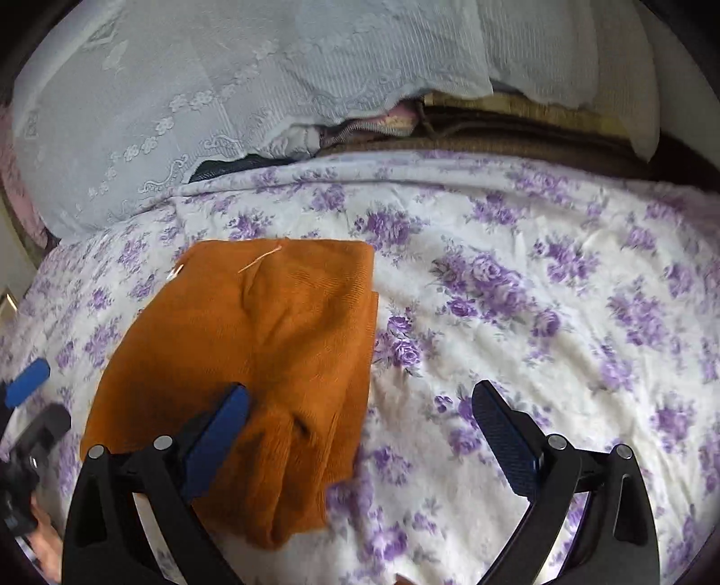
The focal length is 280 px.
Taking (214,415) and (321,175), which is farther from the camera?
(321,175)

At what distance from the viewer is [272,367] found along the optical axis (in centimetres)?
13.1

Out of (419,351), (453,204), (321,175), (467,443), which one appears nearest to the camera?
(467,443)

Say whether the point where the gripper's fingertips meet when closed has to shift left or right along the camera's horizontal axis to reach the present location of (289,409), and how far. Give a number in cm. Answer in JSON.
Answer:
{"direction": "left", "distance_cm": 3.3}

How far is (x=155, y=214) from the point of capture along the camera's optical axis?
1.248 feet

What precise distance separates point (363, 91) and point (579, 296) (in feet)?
1.310

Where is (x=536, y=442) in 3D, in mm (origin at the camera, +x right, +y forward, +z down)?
(54, 65, 42)

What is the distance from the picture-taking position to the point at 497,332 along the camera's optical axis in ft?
0.525

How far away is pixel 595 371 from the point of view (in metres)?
0.121

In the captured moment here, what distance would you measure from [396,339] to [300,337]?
6.5 cm

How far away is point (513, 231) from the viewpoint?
0.198 meters

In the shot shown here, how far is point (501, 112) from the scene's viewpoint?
1.071 feet

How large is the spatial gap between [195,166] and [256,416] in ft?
1.901

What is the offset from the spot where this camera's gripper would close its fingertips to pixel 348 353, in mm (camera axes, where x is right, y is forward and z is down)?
(-8, 10, -12)

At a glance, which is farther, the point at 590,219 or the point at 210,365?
the point at 590,219

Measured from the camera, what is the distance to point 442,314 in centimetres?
17.9

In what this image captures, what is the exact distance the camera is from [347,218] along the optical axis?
24.5 centimetres

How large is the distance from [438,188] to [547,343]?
0.167 metres

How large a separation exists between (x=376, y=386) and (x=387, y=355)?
0.022 meters

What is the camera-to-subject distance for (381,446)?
0.132 metres

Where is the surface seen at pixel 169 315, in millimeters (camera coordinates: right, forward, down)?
(-121, 144, 6)

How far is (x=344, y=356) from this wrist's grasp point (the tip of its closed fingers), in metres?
0.017

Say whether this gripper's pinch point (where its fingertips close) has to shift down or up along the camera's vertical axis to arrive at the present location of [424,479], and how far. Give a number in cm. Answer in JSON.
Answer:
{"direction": "down", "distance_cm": 4.9}

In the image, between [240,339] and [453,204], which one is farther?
[453,204]

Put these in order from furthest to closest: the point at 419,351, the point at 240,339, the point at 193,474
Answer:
1. the point at 419,351
2. the point at 240,339
3. the point at 193,474

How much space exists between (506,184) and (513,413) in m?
0.198

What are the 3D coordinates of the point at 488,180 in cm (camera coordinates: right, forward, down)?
(11.1, 20.7, -11.0)
